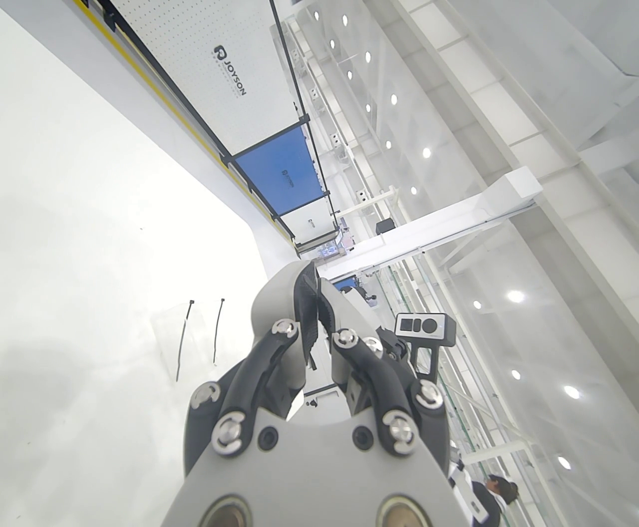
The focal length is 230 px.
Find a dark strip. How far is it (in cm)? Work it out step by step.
Pixel: (305, 120)
Endpoints: (224, 162), (309, 117)
Size in pixels = sqrt((309 - 224)**2 + (162 - 117)**2) = 96 px
Actual size ~ 99.9 cm
Distance from the camera = focal length * actual size / size in pixels = 230 * 99.9 / 96 = 239.3 cm
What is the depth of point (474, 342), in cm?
426.3
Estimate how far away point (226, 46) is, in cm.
157.3
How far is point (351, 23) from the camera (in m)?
4.191
